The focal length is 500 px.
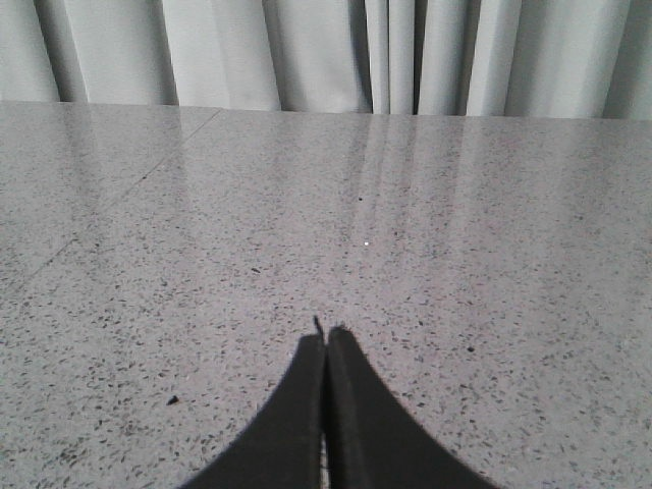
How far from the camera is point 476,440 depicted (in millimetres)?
188

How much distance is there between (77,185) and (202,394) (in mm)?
268

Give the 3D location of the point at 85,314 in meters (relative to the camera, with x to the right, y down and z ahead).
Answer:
(-0.124, 0.041, 0.255)

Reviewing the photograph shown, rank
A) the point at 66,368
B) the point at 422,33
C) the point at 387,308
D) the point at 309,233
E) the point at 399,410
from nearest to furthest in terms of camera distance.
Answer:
1. the point at 399,410
2. the point at 66,368
3. the point at 387,308
4. the point at 309,233
5. the point at 422,33

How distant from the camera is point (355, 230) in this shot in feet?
1.108

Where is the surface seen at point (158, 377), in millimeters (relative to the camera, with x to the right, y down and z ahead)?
(-74, 62, 216)

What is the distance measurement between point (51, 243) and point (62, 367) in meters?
0.124

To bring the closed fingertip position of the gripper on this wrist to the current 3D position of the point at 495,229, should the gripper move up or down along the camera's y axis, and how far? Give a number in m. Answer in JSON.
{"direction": "up", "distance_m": 0.035}

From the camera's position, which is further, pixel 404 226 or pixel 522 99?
pixel 522 99

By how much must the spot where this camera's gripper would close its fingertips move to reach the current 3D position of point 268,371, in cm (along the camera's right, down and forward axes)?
(-2.8, 2.9, 10.2)

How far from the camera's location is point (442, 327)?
0.246 metres

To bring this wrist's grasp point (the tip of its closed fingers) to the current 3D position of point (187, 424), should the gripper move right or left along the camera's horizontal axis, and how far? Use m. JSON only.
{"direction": "left", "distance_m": 0.056}

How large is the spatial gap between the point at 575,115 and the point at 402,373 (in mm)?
505

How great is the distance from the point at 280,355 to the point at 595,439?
130 mm

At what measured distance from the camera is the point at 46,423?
0.195 meters

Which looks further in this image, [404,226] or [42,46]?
[42,46]

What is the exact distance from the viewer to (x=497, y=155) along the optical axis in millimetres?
475

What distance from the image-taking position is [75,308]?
0.259 m

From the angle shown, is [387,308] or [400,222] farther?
[400,222]

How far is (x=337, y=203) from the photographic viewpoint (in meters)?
0.379

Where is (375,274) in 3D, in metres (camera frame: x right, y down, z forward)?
(0.027, 0.024, 0.290)

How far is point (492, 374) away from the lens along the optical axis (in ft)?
0.718

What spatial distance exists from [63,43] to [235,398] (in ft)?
2.015

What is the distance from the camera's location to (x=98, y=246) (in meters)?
0.317

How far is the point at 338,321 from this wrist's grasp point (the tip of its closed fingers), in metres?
0.134

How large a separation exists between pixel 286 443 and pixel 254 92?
603 mm

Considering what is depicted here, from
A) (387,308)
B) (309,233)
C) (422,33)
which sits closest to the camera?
(387,308)
